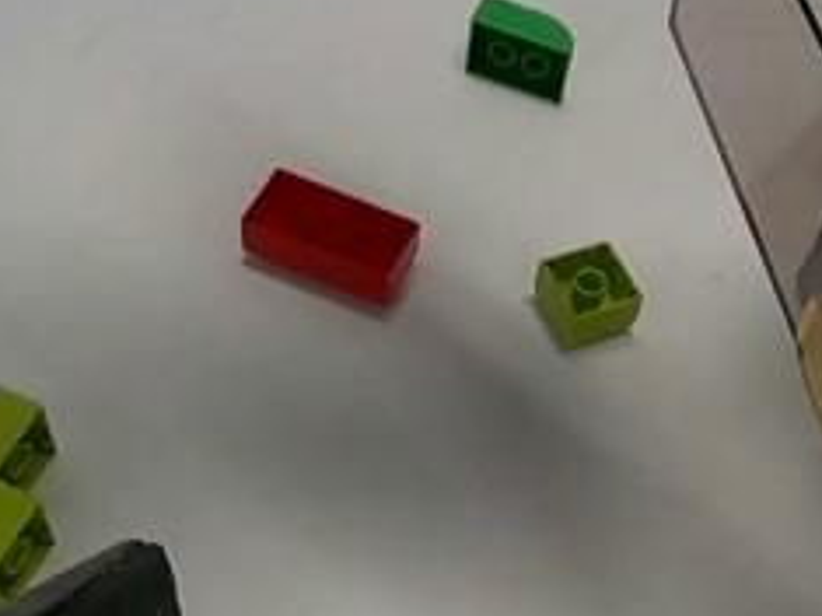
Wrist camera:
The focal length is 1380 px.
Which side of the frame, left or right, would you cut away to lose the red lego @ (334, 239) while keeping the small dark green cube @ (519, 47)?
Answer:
left
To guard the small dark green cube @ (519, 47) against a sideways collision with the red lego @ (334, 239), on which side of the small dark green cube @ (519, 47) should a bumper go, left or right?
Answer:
left
